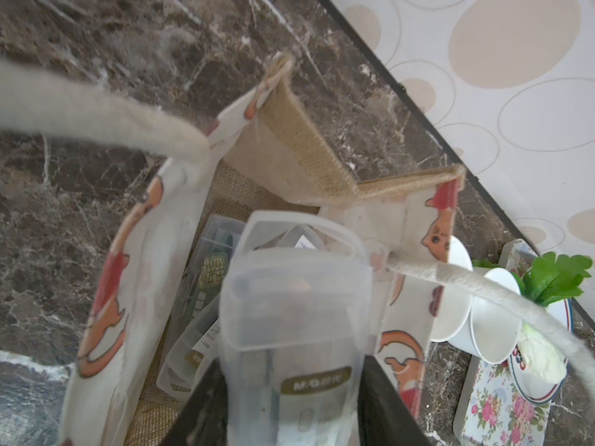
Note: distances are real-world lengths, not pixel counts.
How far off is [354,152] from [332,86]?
0.234ft

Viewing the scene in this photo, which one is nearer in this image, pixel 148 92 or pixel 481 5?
pixel 148 92

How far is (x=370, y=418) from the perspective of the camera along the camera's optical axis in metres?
0.078

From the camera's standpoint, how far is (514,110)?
0.333 metres

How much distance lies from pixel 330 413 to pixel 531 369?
0.494m

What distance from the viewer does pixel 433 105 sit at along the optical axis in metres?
0.372

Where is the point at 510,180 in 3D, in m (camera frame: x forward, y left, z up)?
(0.421, -0.327, 0.061)

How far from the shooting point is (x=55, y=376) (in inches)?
7.26

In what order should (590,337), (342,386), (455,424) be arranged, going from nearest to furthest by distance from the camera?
(342,386)
(455,424)
(590,337)

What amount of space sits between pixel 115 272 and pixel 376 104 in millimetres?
317

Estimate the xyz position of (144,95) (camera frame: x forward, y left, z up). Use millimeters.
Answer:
(212, 124, 96)

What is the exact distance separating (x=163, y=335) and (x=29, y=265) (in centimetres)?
10.2

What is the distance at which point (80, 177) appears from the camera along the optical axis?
0.192 metres

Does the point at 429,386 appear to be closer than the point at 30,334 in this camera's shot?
No

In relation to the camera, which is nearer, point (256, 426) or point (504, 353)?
point (256, 426)

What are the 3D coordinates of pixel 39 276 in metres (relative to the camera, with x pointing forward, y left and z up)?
(0.181, 0.179, -0.035)

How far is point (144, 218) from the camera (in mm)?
93

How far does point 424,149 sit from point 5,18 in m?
0.410

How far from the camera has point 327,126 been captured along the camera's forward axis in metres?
0.290

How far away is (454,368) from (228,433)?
392mm

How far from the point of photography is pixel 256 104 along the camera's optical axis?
11.0 centimetres

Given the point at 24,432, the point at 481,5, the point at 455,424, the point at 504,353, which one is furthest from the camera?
the point at 455,424

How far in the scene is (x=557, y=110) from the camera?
310mm
